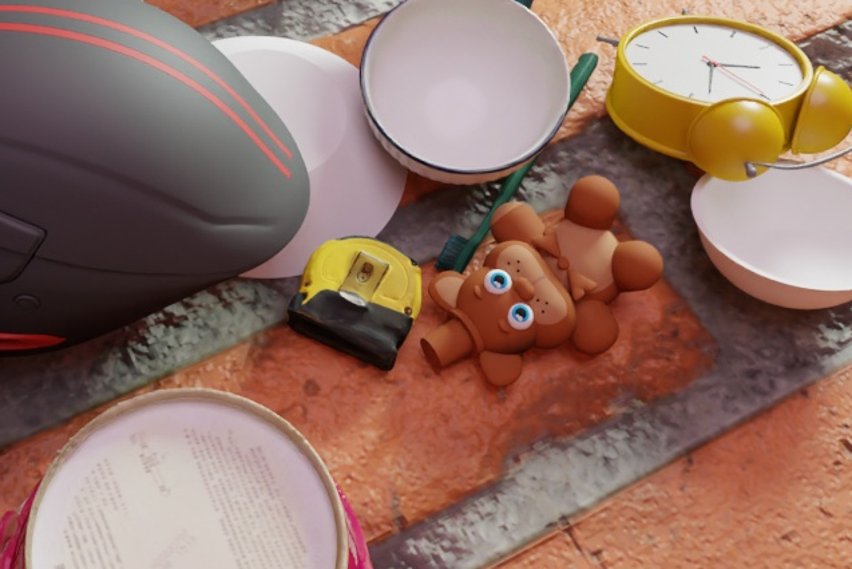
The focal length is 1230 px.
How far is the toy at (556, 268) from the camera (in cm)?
64.9
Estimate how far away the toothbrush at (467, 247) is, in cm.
72.6
